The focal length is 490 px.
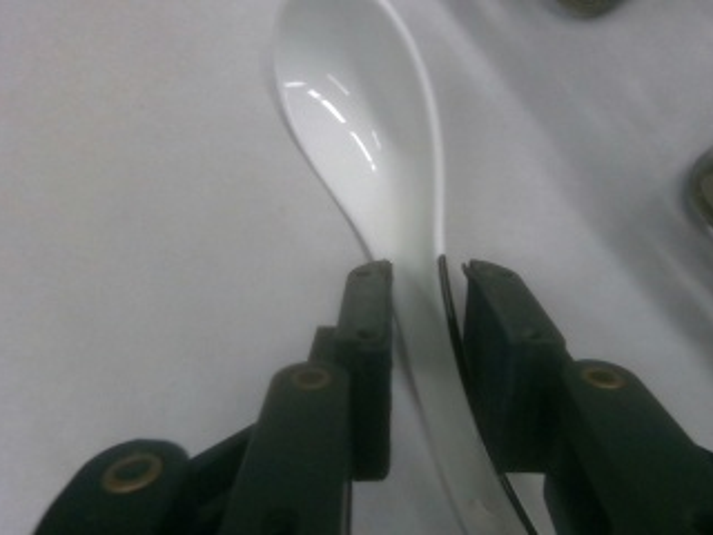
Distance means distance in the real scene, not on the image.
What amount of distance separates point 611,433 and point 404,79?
86mm

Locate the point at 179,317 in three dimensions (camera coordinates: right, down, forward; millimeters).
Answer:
(-44, 13, 124)

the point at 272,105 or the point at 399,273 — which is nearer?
the point at 399,273

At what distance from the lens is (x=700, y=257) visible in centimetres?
11.2

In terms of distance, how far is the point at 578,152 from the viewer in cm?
12.0

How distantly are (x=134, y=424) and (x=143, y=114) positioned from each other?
0.267ft

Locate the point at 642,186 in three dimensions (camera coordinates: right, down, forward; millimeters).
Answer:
(72, -20, 116)

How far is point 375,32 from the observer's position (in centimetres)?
11.1

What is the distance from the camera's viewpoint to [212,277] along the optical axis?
12.5cm

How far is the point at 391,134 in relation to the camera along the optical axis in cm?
10.8

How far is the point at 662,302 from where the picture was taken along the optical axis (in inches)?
4.37

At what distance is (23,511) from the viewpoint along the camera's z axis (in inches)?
4.72

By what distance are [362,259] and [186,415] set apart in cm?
5.7

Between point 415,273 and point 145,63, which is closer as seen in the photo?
point 415,273

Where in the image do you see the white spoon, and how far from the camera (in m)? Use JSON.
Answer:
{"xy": [362, 123], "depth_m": 0.109}

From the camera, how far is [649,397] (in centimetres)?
6.1

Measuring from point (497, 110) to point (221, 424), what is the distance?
0.10 m
